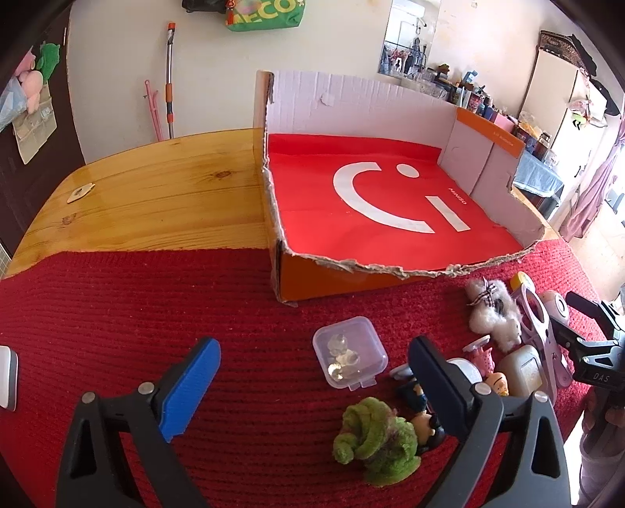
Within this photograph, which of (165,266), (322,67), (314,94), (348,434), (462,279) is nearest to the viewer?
(348,434)

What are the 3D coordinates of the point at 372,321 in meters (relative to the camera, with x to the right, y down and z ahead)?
(0.038, 0.032, 0.147)

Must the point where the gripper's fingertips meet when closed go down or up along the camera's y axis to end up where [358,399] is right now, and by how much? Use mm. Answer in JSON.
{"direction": "down", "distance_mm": 35}

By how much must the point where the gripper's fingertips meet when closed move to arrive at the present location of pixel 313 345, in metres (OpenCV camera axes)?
(0.001, 0.006, -0.003)

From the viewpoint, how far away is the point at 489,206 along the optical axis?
0.248m

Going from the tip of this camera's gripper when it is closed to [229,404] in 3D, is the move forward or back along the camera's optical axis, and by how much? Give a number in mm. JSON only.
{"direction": "back", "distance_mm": 23}

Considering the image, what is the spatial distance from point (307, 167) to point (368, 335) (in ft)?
0.672

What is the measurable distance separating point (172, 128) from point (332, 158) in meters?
1.139

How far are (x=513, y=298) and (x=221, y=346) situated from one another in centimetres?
24.8

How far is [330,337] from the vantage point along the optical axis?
0.417 ft

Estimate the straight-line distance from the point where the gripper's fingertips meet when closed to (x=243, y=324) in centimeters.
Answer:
4.2

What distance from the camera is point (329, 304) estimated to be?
0.498ft

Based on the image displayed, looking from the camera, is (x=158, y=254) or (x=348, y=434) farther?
(x=158, y=254)

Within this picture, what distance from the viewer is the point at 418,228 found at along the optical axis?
0.209 meters

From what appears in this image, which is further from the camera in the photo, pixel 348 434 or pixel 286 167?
pixel 286 167

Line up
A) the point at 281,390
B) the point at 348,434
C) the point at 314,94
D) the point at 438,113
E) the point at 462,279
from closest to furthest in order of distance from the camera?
the point at 348,434 → the point at 281,390 → the point at 462,279 → the point at 314,94 → the point at 438,113

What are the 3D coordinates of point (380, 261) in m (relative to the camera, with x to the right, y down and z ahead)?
(0.050, -0.007, 0.172)

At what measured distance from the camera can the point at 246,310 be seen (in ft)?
0.468

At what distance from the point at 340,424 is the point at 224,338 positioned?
0.081m

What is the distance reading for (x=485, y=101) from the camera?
90.0 cm

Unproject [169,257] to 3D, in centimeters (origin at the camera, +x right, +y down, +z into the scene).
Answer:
(-11.1, -1.1, 16.1)

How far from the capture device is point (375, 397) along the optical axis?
4.63 inches

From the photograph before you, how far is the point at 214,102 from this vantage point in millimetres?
935

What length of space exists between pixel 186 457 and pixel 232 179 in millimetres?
256

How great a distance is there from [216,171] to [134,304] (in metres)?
0.185

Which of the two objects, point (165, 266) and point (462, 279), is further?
point (462, 279)

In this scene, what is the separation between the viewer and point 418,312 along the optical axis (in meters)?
0.155
